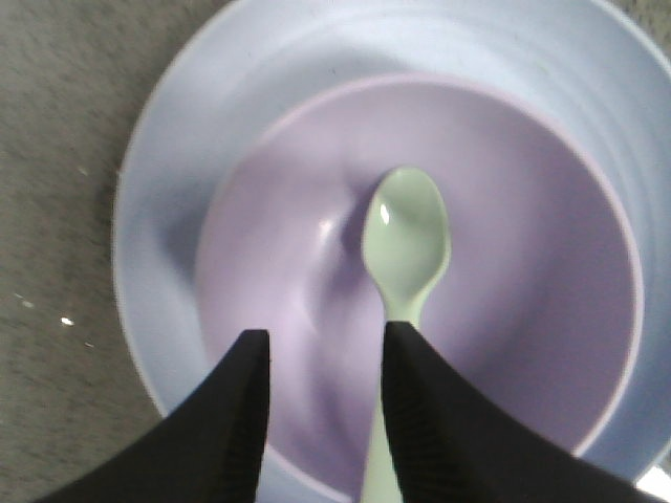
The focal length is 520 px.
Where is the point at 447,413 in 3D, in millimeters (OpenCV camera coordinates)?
(19, 29, 81)

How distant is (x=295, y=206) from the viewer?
20.6 cm

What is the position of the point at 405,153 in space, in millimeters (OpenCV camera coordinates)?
(30, -29, 199)

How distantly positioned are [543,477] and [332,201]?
15.4 centimetres

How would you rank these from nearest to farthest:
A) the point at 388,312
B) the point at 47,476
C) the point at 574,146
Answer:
the point at 574,146 < the point at 388,312 < the point at 47,476

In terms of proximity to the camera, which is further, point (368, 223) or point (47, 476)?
point (47, 476)

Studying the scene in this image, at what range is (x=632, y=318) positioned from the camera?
15.0 cm

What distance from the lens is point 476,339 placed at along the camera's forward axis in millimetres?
203

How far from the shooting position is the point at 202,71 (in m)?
0.200

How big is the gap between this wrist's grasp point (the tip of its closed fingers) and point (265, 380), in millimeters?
16

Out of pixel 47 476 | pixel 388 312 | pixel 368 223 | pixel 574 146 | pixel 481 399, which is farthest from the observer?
pixel 47 476

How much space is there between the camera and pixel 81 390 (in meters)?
0.233

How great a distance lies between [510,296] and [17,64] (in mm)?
235

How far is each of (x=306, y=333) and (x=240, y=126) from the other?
3.49 inches

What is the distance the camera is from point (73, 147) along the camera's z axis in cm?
23.2

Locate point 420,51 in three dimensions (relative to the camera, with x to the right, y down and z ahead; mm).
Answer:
(37, -69, 205)

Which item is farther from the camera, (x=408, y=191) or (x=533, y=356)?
(x=408, y=191)

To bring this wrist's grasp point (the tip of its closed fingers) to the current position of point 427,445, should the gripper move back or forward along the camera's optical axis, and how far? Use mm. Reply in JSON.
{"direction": "back", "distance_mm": 27}

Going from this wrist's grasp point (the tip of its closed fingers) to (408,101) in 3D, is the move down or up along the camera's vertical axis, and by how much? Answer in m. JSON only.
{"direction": "up", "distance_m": 0.071}

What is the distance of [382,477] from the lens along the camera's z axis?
6.42 inches

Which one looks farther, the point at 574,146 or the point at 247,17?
the point at 247,17

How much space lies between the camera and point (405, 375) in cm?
10.5

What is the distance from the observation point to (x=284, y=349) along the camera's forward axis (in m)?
0.211

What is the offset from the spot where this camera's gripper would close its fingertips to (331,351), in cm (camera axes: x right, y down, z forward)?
(0.2, 2.0, 9.1)

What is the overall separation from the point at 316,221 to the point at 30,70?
5.80 inches
